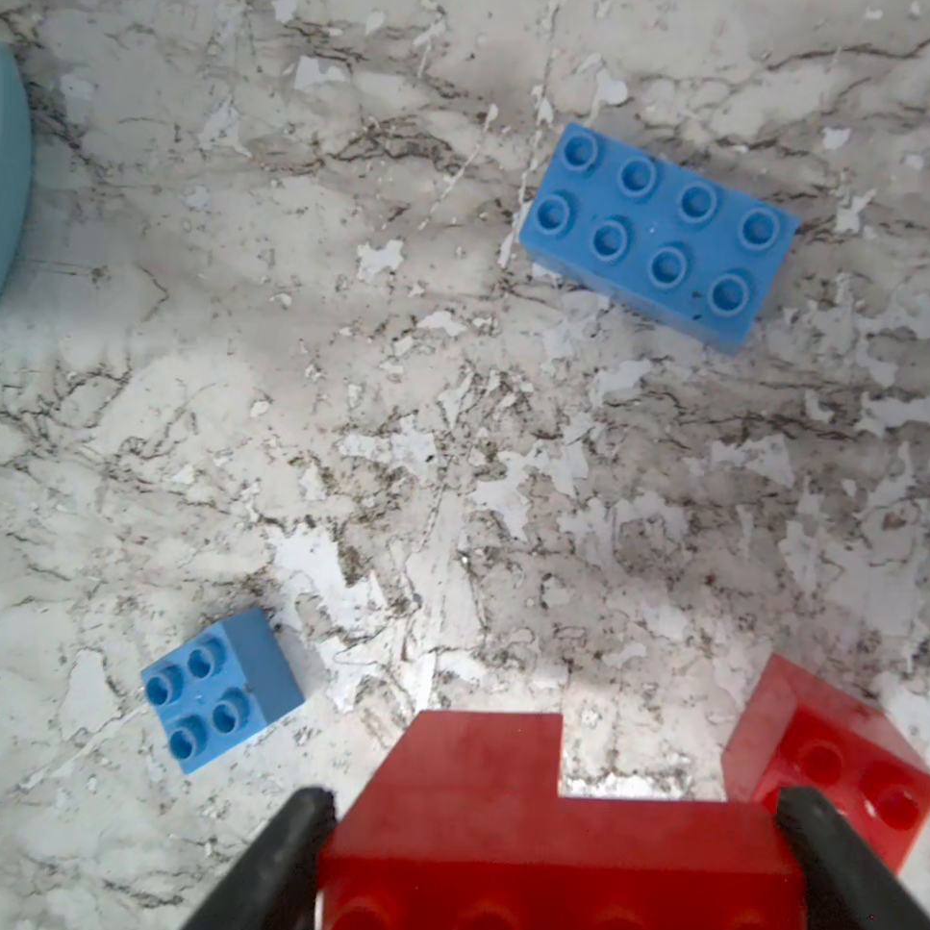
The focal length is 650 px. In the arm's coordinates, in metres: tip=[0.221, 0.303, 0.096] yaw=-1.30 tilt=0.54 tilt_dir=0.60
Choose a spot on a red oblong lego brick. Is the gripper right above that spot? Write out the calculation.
Red oblong lego brick: pixel (551, 890)
Going straight down, the gripper lands at: (543, 834)
Error right in the picture: about 0.006 m
Error up in the picture: about 0.008 m (measured parallel to the ground, though from here the point appears below the landing spot)
Picture right, in the arm's axes = (cos(yaw), sin(yaw)) = (cos(-1.30), sin(-1.30)) = (0.267, -0.964)
Picture up, in the arm's axes = (-sin(yaw), cos(yaw)) = (0.964, 0.267)
Move = error right * picture right + error up * picture up = 0.006 * (0.267, -0.964) + 0.008 * (0.964, 0.267) = (0.009, -0.004) m
New position = tip + move = (0.221, 0.303) + (0.009, -0.004) = (0.230, 0.299) m
Length of the move = sqrt(0.009^2 + (-0.004)^2) = 0.010 m
Lined up (within 0.02 m)? 0.010 < 0.02, so yes
